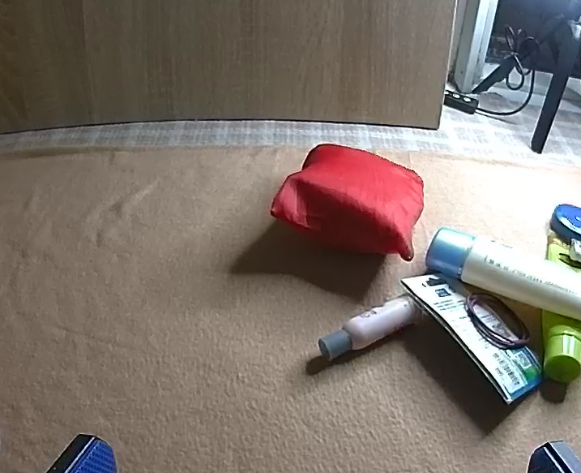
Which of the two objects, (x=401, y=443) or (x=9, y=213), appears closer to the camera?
(x=401, y=443)

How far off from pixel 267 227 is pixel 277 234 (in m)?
0.011

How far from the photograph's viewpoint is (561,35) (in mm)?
479

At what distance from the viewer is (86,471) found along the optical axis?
0.091 metres

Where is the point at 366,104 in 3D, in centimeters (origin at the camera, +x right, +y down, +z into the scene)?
(7.9, -14.1, 51.2)

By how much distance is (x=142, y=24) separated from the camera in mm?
473

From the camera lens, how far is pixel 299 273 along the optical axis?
0.366 meters

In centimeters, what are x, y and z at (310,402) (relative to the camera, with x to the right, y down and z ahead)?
(1.2, 9.9, 28.9)

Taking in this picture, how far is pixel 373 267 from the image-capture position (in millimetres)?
369

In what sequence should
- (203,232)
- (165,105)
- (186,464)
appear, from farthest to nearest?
(165,105)
(203,232)
(186,464)

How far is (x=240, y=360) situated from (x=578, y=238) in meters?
0.300

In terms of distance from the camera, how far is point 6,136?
0.532m

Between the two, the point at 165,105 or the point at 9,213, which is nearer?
the point at 9,213

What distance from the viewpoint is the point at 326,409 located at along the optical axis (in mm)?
285

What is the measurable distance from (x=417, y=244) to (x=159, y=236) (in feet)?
0.681

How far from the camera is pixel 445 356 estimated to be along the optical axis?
0.311m

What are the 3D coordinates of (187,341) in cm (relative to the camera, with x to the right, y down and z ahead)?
(-6.9, 6.9, 32.1)

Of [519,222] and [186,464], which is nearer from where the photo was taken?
[186,464]

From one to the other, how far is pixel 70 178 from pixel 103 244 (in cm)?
11.4

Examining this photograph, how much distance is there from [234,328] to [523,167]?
0.338 meters

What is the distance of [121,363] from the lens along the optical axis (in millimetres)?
308

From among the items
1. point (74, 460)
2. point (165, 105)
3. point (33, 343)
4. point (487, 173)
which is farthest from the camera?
point (165, 105)

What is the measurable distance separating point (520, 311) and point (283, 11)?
1.163ft
